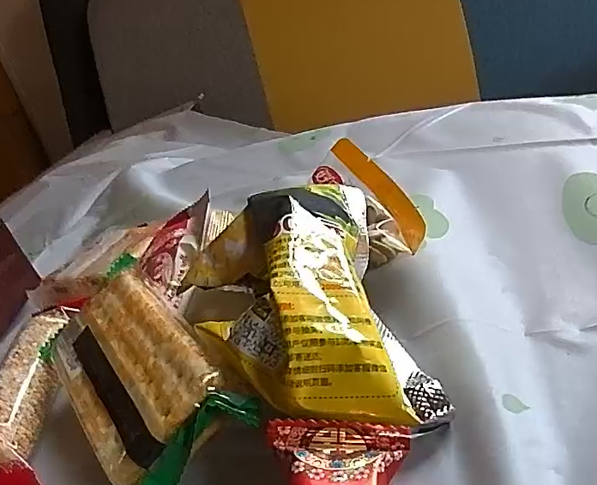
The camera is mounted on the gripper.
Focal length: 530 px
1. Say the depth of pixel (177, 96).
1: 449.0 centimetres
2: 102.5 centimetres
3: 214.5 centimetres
2
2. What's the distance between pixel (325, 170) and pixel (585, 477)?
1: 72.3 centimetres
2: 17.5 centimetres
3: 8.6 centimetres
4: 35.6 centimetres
2
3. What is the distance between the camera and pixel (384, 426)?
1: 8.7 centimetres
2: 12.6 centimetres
2
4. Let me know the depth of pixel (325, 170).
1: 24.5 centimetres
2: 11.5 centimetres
1
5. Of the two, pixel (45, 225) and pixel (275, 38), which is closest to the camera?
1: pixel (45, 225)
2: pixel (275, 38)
1
